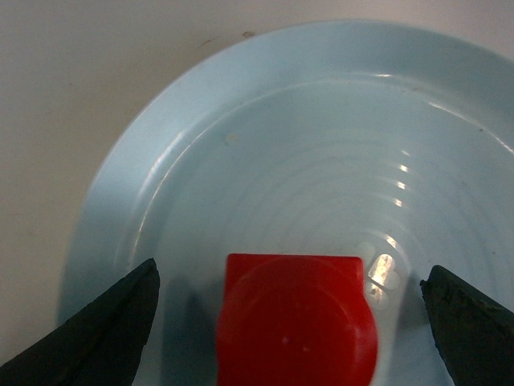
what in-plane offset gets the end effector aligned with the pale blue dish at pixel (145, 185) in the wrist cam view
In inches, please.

2.0 left, 0.7 up

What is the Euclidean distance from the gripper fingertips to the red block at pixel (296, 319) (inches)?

1.4

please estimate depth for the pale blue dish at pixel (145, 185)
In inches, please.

4.5

